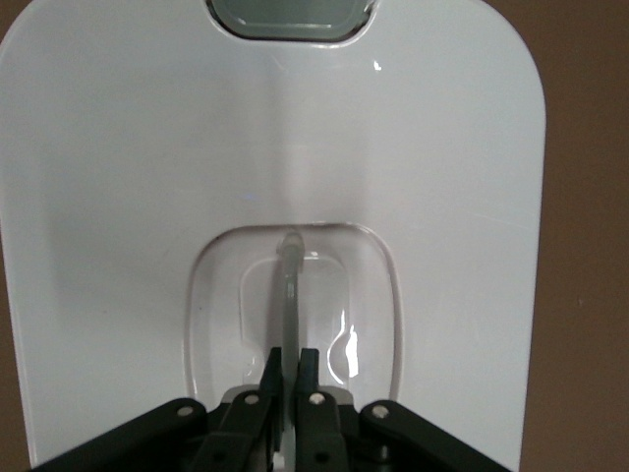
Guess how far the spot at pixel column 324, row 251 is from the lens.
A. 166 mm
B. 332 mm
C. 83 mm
A
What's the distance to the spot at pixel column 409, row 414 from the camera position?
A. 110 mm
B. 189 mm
A
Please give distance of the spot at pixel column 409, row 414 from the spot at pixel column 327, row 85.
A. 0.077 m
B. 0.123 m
B
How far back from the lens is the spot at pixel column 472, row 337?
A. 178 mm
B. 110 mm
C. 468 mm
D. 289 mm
A
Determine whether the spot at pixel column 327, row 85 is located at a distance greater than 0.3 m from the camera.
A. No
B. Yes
A
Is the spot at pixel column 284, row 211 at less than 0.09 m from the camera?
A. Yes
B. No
B
